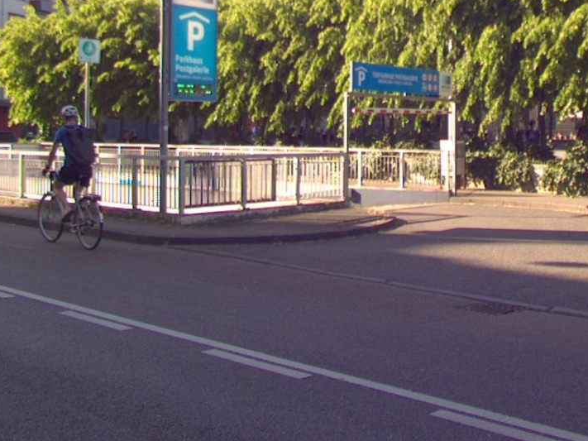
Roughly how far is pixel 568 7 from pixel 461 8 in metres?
2.71

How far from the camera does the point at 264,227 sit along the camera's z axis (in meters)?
13.4

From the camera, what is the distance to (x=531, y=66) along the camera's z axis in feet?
57.5

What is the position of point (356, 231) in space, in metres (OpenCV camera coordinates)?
(0.99, 0.16, 12.86)

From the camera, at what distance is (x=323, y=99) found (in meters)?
26.0

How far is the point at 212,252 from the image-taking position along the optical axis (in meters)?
11.7

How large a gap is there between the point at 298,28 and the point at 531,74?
11.0 metres

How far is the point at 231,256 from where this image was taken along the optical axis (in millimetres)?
11334

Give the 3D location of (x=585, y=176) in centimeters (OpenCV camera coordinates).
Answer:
(633, -89, 1741)

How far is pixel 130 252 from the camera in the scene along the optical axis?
11.6m

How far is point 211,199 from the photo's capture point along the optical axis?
14.1 metres

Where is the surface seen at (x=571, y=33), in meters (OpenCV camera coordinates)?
(5.75, -3.72, 16.30)

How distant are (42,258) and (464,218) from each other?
25.2 feet

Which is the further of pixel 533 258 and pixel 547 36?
pixel 547 36

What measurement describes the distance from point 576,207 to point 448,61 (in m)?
5.89

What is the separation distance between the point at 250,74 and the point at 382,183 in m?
6.68

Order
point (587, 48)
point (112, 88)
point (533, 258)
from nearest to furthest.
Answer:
point (533, 258) < point (587, 48) < point (112, 88)

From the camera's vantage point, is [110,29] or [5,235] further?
[110,29]

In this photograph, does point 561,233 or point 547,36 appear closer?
point 561,233

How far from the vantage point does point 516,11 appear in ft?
59.0

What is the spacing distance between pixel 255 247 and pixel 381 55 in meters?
12.0

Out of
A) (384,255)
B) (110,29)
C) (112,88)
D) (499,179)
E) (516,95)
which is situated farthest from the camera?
(112,88)

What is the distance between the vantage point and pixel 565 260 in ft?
33.7
